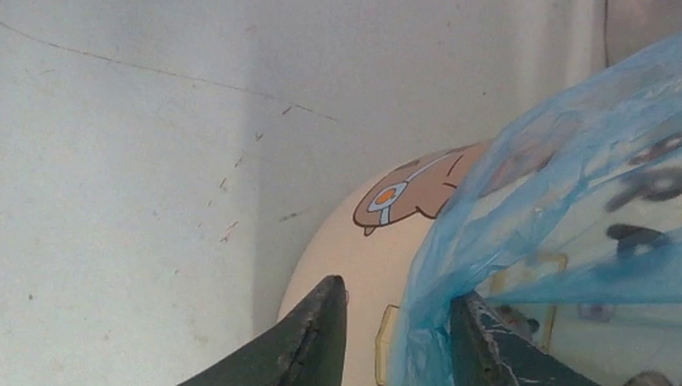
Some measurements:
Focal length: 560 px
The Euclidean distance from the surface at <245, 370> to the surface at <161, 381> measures 5.9 in.
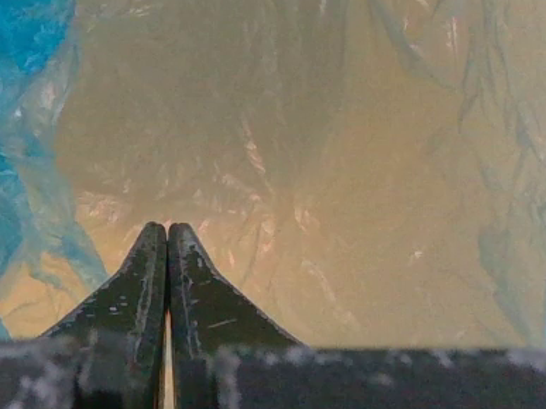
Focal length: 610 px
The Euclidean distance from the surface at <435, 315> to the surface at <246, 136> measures 3.1 in.
